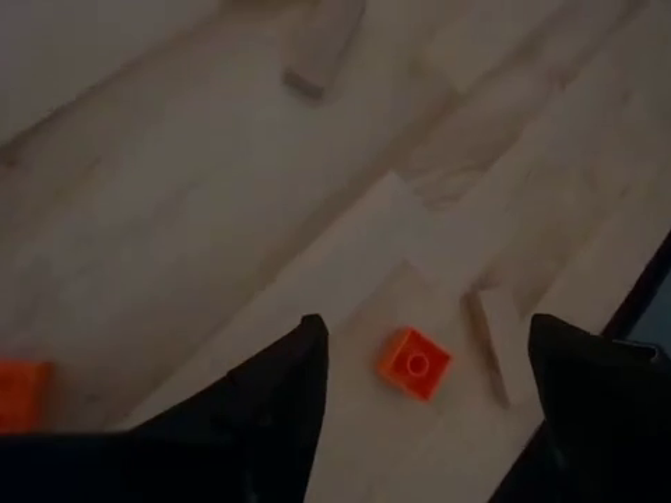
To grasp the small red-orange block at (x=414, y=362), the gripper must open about 1.4 in.
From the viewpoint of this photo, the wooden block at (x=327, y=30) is 10.8 in away.
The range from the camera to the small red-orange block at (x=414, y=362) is 10.5 in.
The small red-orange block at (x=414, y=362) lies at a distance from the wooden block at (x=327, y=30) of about 8.2 in.
